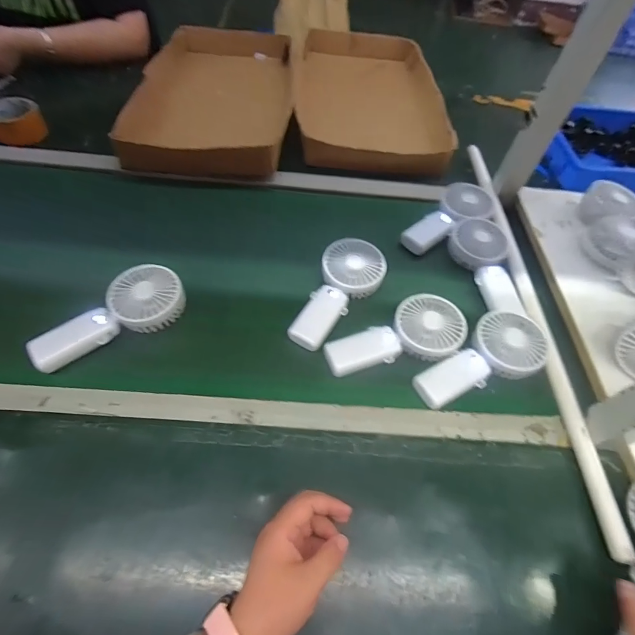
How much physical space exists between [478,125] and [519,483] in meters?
0.86

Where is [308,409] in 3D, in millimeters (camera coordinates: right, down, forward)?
(-11, 109, 452)

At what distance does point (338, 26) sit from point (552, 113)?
4.581 feet

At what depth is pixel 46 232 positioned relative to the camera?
0.71 m

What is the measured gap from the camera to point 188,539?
0.37 meters

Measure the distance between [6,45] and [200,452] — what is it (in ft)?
2.92

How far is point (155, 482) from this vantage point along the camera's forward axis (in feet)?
1.31

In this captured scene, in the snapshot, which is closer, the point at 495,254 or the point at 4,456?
the point at 4,456

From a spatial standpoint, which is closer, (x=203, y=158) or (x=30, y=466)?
(x=30, y=466)

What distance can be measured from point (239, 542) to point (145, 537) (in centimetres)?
9.0

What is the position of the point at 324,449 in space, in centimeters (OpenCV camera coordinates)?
(0.8, 14.4, 42.1)

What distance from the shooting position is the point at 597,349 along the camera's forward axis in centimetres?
49.4

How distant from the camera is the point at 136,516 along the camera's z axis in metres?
0.38

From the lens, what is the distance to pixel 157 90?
73.9cm

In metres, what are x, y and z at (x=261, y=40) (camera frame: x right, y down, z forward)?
(-0.138, -0.680, 0.913)

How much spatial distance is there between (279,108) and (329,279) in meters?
0.51

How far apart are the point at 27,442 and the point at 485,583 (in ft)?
1.55

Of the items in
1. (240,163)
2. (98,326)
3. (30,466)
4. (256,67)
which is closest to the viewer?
(30,466)

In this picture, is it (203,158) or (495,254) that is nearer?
(495,254)

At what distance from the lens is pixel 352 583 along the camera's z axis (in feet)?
1.18

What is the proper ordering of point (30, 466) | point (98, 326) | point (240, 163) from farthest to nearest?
point (240, 163) > point (98, 326) > point (30, 466)

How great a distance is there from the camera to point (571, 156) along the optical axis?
0.71m

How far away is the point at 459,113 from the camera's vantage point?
933 millimetres
